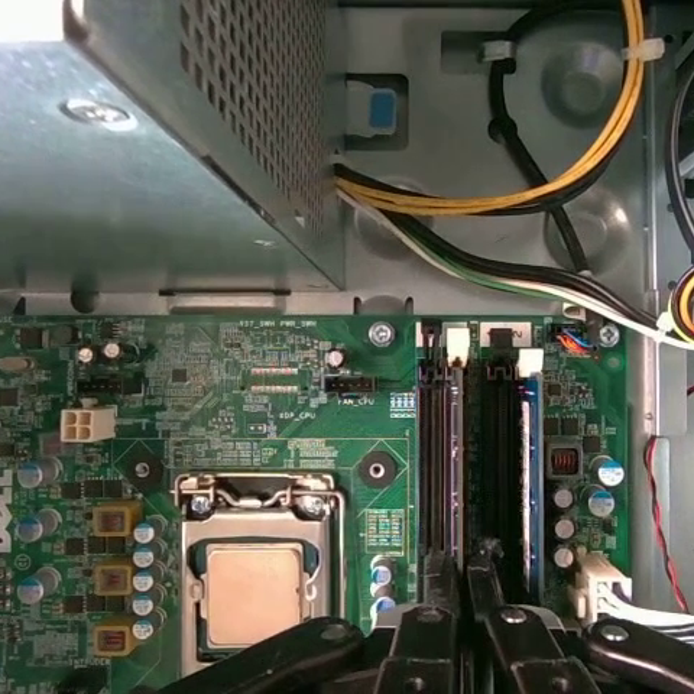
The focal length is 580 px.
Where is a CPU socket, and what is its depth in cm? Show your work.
Pixel: (262, 535)
Edge pixels: (181, 574), (343, 568)
Span in the image = √((343 − 181)² + (574 − 568)²) = 162 px
True span ≈ 5.0 cm
Depth = focal length × true span ÷ span in the image = 580 × 5.0 ÷ 162 = 17.9 cm
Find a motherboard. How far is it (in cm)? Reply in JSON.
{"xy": [191, 485], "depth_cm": 17.8}
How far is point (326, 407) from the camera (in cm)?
18.3
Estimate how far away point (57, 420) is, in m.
0.182
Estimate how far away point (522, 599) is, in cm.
16.3
